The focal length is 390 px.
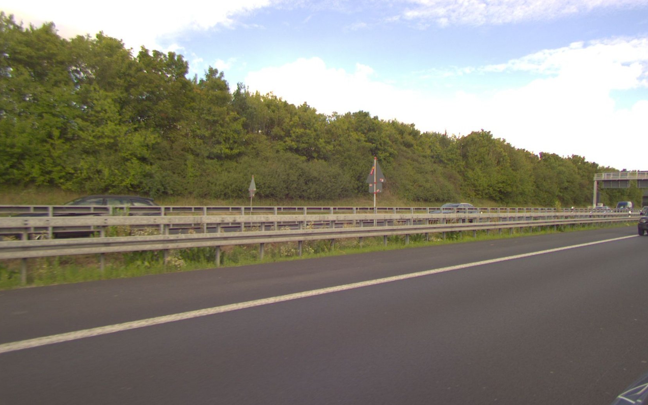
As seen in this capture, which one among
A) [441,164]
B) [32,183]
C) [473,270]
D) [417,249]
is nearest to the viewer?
[473,270]

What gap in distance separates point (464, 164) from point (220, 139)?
140 ft

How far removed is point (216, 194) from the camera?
31827 millimetres

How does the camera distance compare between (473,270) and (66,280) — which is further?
(473,270)

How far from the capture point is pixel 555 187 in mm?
76965

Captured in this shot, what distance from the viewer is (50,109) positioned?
26.3m

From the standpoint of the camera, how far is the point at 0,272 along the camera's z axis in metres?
6.94

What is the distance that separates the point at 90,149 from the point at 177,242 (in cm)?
2261

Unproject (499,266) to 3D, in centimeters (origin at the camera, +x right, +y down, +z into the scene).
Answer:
(427, 150, 942)

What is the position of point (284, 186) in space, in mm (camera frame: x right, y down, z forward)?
(-3666, -1457, 35728)

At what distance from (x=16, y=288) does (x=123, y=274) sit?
1771mm

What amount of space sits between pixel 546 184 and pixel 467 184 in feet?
87.5

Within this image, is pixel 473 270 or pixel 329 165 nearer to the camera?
pixel 473 270

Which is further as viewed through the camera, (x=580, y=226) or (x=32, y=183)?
(x=580, y=226)

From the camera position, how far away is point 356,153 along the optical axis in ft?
140

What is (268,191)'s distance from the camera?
34.4 m

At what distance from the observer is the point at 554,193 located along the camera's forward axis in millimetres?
77445

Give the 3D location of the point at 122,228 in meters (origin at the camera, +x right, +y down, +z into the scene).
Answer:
(-5.27, 0.66, 10.04)

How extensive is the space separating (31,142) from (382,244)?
26143 millimetres

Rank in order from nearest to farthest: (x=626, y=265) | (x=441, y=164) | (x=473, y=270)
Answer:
(x=473, y=270)
(x=626, y=265)
(x=441, y=164)

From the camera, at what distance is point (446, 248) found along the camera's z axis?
13324mm

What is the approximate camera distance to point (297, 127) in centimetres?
3996

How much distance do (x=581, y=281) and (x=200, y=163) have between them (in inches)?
1181
